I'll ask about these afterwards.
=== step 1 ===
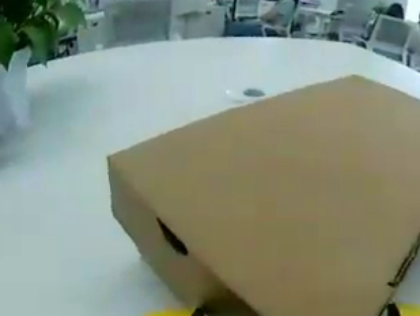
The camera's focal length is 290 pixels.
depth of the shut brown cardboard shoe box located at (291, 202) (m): 0.12
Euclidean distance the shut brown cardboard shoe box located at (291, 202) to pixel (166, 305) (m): 0.12
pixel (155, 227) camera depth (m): 0.13
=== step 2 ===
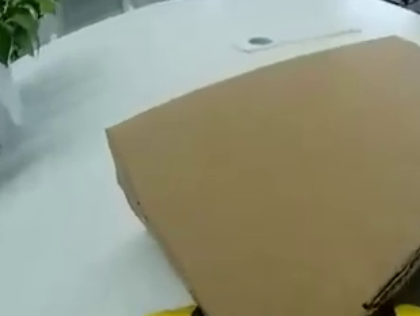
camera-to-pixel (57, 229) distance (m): 0.23
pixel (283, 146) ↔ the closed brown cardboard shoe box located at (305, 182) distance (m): 0.03
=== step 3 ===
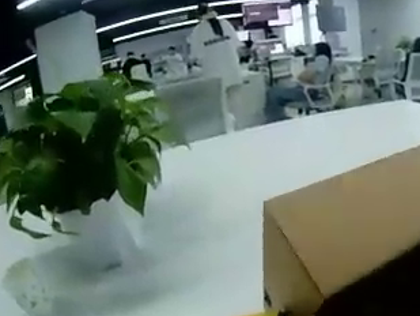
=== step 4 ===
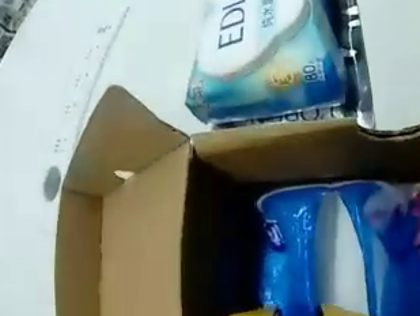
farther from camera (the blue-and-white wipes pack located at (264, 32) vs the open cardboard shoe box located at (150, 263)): blue-and-white wipes pack
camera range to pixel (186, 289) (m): 0.10
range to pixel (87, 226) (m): 0.21
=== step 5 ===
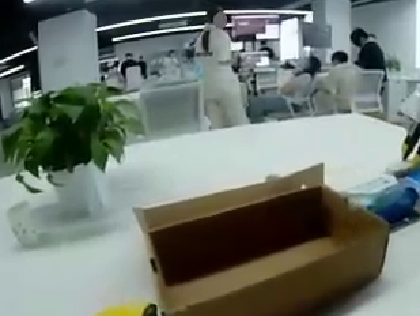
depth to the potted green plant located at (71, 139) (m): 0.56
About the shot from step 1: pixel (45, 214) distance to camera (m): 0.26
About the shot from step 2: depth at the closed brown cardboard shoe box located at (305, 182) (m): 0.12
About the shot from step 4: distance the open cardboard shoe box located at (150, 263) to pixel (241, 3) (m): 0.15
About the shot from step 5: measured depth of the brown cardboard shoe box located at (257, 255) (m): 0.43
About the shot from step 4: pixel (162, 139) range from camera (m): 0.12
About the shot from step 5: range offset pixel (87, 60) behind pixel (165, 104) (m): 3.12
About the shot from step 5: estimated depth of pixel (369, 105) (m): 3.01
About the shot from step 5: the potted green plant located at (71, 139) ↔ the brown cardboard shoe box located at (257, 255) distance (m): 0.44
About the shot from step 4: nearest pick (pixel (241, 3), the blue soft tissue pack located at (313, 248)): blue soft tissue pack located at (313, 248)
